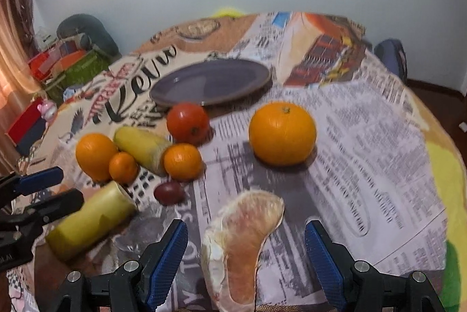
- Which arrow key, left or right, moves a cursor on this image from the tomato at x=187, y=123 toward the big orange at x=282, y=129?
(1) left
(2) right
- (2) right
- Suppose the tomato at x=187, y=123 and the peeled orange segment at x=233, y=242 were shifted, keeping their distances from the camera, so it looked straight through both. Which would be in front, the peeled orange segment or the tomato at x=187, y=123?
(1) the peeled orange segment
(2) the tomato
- (1) the peeled orange segment
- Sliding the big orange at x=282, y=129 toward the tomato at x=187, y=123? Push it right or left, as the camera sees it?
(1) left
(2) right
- (1) left
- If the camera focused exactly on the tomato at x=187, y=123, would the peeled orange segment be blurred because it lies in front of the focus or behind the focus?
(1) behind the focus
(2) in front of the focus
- (2) in front of the focus
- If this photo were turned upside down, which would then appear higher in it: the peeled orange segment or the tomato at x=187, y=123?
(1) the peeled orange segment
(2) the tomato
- (1) the peeled orange segment
